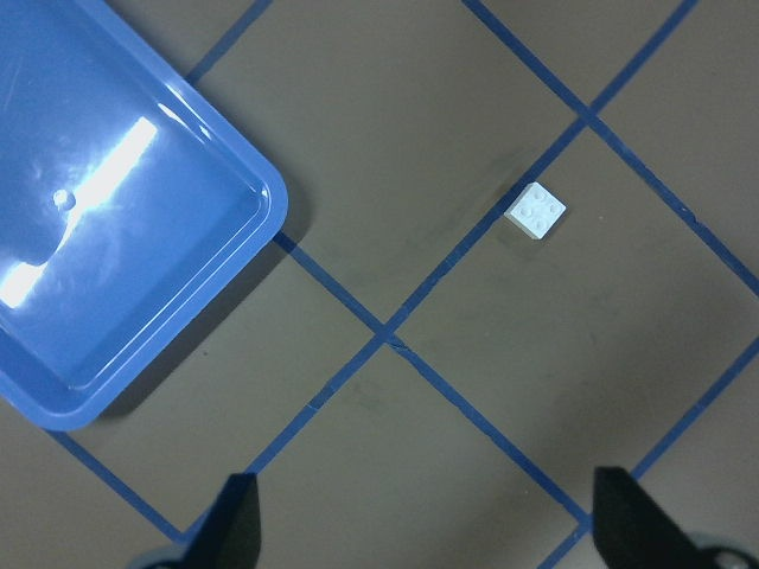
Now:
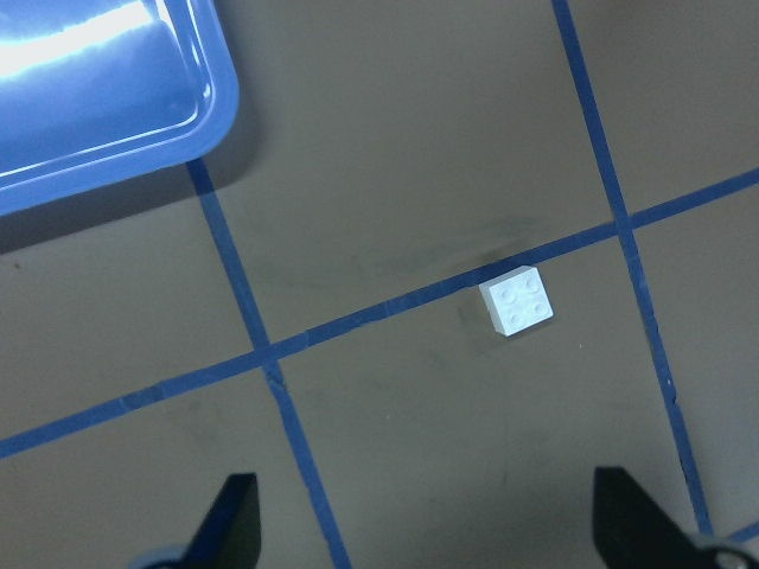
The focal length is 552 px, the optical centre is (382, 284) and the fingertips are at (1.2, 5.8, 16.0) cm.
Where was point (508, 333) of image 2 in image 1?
[540, 236]
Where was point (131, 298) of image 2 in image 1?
[281, 339]
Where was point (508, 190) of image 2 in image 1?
[489, 138]
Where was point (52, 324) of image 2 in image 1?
[244, 378]
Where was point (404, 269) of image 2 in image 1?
[446, 230]
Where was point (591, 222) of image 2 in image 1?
[561, 127]
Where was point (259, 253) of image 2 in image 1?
[345, 270]
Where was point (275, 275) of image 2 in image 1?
[363, 279]
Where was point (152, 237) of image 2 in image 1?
[275, 295]
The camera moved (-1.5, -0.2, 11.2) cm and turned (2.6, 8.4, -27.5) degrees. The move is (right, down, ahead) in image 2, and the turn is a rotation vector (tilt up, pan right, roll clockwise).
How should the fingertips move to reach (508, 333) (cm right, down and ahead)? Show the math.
Match in image 1: (540, 236)
Lens distortion: small
With the camera's turn undone = (540, 236) rotated by (-2.6, -8.4, 27.5) degrees = (457, 319)
Shift in x = 457 - 508 = -51 px
Pixels from centre = 457 - 382 = 75 px
Depth = (focal length * move right - pixels from centre * move ahead) / shift = (552 * (-1.5) - 75 * 11.2) / (-51) = (-828 - 840) / (-51) = -1668 / (-51) = 32.7 cm
Right of the camera = (x - centre x) * depth / focal length = (508 - 382) * 32.7 / 552 = 7.5 cm
Down from the camera = (y - centre y) * depth / focal length = (333 - 284) * 32.7 / 552 = 2.9 cm
Offset = (right, down, depth) - fingertips = (7.5, 2.9, 32.7) - (1.2, 5.8, 16.0) = (6.3, -2.9, 16.7) cm
Between the fingers? no
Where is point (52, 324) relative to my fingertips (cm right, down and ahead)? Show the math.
Match in image 1: (244, 378)
Lens distortion: small
With the camera's turn undone = (244, 378) rotated by (-2.6, -8.4, 27.5) degrees = (120, 310)
Shift in x = 120 - 52 = 68 px
Pixels from centre = 120 - 382 = -262 px
Depth = (focal length * move right - pixels from centre * move ahead) / shift = (552 * (-1.5) - (-262) * 11.2) / 68 = (-828 - (-2934.4)) / 68 = 2106.4 / 68 = 31.0 cm
Right of the camera = (x - centre x) * depth / focal length = (52 - 382) * 31.0 / 552 = -18.5 cm
Down from the camera = (y - centre y) * depth / focal length = (324 - 284) * 31.0 / 552 = 2.2 cm
Offset = (right, down, depth) - fingertips = (-18.5, 2.2, 31.0) - (1.2, 5.8, 16.0) = (-19.7, -3.6, 15.0) cm
Between the fingers? no
